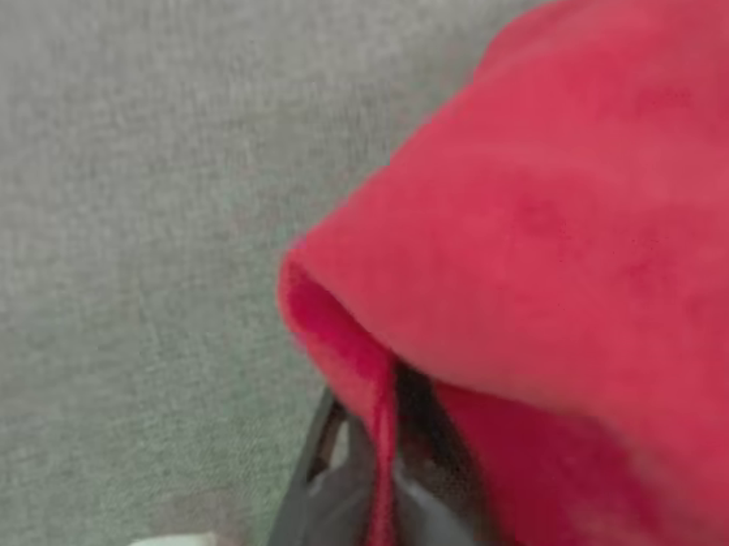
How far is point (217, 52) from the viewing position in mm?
159

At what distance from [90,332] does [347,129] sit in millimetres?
75

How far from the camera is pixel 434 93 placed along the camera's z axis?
14.7cm

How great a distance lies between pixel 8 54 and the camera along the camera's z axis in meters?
0.168

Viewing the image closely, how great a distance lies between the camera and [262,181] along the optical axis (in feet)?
0.488

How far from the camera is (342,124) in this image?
149 millimetres

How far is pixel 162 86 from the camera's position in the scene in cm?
15.9

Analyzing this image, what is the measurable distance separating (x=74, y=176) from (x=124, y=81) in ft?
0.088

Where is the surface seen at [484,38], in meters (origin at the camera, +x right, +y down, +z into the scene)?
(0.028, -0.055, 0.149)

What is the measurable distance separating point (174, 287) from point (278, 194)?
32 mm

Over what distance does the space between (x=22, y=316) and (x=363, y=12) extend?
0.356 ft

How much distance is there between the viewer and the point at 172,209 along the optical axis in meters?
0.151

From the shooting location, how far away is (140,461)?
0.139 metres

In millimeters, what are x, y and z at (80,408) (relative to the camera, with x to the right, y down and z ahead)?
(-63, 30, 144)

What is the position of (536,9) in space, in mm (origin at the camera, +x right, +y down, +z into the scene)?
(39, -60, 143)

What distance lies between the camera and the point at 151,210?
0.497ft

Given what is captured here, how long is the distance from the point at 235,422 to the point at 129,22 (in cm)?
10.5

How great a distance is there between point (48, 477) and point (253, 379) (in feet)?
0.166
